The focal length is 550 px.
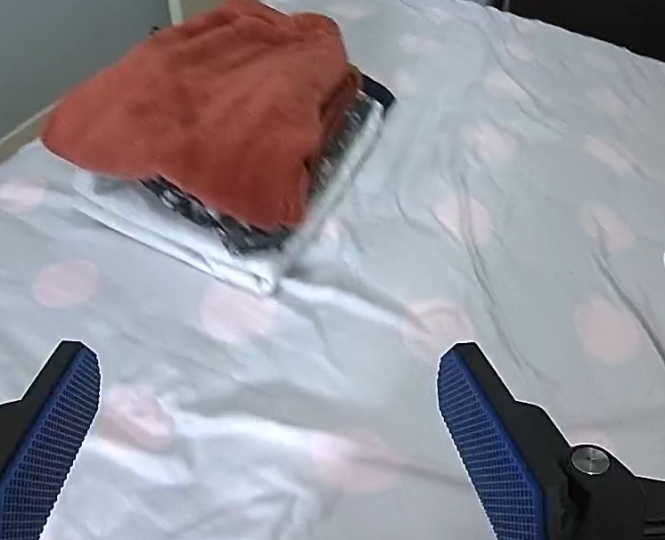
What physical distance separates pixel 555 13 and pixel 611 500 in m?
2.09

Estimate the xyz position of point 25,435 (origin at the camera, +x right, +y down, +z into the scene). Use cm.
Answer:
(-5.3, 3.1, 8.3)

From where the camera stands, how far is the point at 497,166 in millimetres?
654

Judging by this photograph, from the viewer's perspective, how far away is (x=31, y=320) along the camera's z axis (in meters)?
0.47

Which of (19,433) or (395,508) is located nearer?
(19,433)

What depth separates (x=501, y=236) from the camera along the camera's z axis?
569 millimetres

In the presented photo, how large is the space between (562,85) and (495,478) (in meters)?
0.85

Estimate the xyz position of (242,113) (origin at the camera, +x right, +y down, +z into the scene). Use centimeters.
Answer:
(-7.3, -12.8, 43.3)

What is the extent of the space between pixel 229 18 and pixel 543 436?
1.938ft

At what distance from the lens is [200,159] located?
1.382ft

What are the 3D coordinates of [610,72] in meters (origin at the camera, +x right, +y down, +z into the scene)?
(0.511, -0.334, 0.853)

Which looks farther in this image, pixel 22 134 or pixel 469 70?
pixel 22 134

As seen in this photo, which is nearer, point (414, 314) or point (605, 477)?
point (605, 477)

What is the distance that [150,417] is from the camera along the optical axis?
1.349ft

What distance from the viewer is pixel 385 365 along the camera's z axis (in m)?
0.46

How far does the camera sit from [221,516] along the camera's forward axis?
36.2 cm

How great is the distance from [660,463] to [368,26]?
0.84 meters

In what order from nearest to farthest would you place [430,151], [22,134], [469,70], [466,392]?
[466,392], [430,151], [469,70], [22,134]

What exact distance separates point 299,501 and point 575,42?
3.144 feet

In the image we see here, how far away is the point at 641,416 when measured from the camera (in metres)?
0.41

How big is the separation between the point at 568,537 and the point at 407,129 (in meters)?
0.67

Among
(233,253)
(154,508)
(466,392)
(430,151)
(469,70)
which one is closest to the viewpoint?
(466,392)

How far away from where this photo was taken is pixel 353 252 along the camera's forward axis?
1.788 feet
